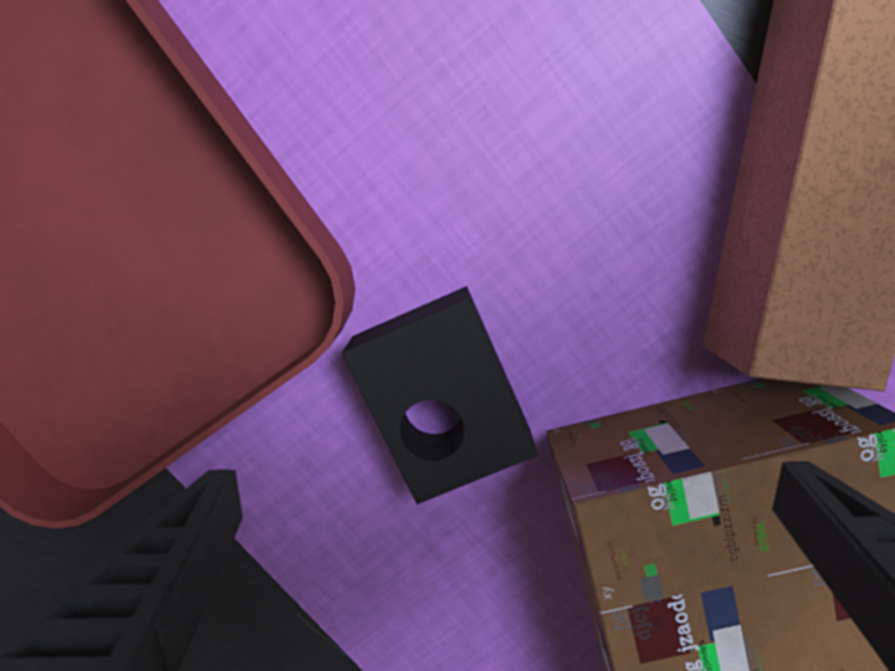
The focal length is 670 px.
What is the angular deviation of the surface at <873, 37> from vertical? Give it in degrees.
90°
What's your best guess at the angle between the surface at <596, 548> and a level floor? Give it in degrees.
0°
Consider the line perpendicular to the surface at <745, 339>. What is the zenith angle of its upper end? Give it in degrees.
90°
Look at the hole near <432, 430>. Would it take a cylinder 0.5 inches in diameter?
yes
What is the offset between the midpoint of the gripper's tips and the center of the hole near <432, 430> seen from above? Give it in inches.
2.1 inches
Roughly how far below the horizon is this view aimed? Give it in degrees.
77°
